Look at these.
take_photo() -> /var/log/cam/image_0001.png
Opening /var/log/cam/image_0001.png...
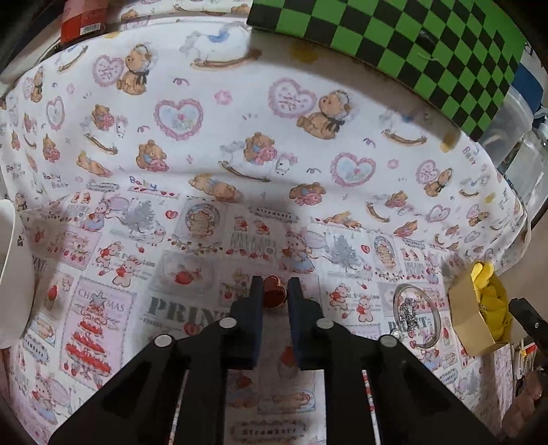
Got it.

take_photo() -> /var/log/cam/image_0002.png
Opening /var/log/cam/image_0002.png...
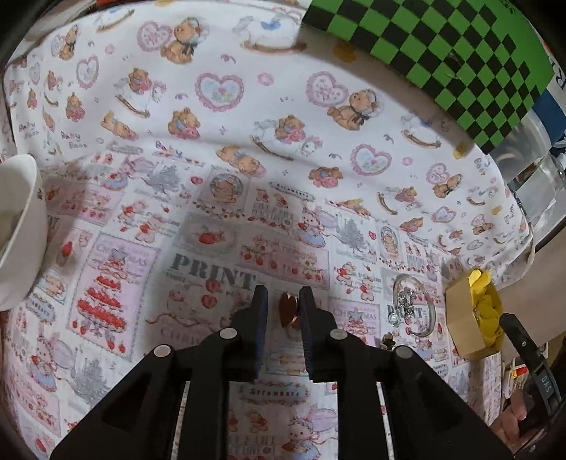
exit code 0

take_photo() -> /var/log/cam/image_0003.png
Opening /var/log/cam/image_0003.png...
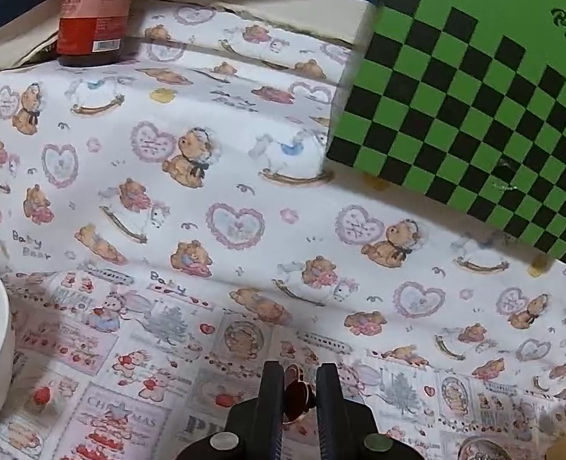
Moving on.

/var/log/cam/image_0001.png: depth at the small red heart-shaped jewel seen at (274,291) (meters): 0.119
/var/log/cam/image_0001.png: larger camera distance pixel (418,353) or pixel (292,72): pixel (418,353)
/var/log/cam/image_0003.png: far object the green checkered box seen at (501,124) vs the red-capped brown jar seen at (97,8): red-capped brown jar
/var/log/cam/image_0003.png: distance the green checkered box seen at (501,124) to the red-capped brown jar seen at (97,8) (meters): 0.266
